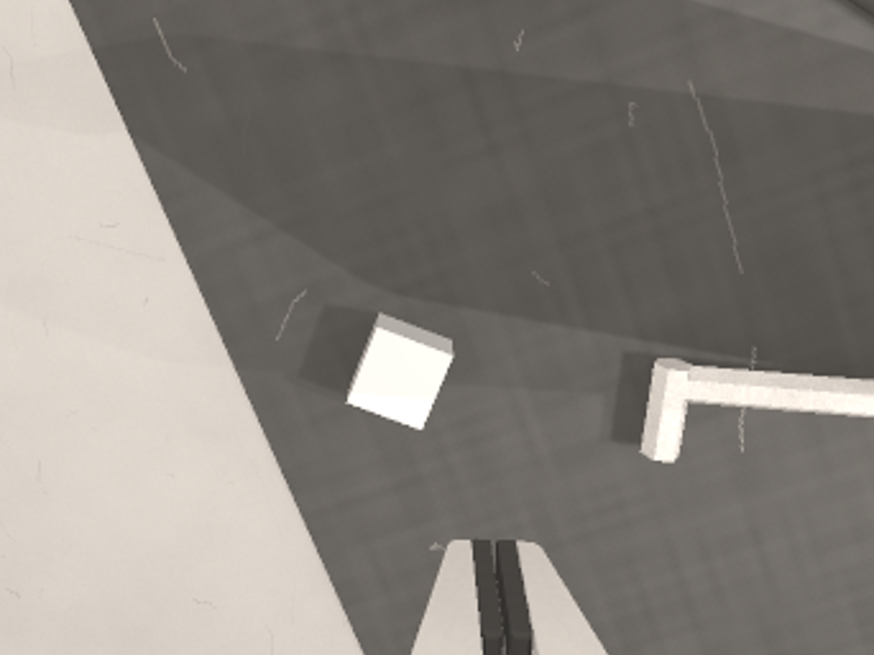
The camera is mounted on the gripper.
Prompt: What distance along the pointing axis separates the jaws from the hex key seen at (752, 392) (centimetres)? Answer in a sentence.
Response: The gripper's remaining advance to be level with the hex key seen at (752, 392) is 10.2 centimetres.

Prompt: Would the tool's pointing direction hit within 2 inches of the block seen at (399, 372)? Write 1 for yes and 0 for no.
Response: 1

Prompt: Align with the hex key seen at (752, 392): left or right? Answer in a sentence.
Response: To grasp the hex key seen at (752, 392), the jaws have to slide right.

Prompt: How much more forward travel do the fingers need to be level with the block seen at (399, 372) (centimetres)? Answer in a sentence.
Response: Ignoring sideways offset, the block seen at (399, 372) is ahead of the fingertips along the tool axis by 9.9 centimetres.

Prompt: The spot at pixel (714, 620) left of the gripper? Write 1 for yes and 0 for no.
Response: 0

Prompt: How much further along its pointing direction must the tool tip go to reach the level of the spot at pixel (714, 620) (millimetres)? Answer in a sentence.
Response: Along the gripper's pointing direction, the spot at pixel (714, 620) lies ahead of the fingertips by 110 millimetres.

